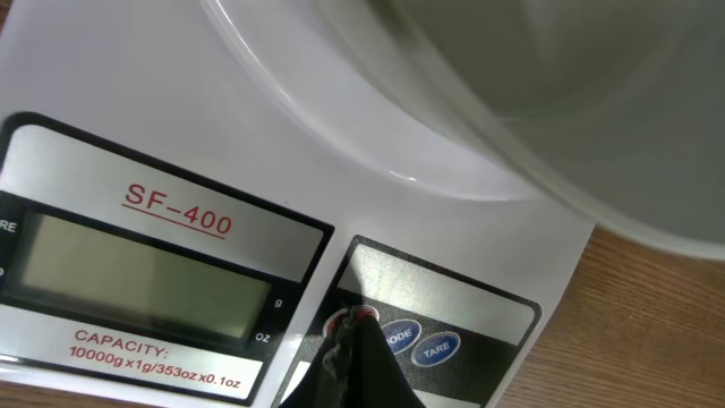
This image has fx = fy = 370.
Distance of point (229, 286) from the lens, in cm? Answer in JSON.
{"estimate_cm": 9.1}

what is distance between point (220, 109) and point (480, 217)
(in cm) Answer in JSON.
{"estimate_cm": 7.2}

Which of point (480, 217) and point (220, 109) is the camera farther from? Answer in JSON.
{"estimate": "point (480, 217)"}

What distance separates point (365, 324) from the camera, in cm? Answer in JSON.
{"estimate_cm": 8.6}

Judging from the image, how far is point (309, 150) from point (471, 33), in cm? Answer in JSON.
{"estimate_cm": 4.9}

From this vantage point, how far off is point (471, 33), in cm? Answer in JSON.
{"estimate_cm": 9.0}

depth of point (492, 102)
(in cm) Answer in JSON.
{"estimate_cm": 9.3}

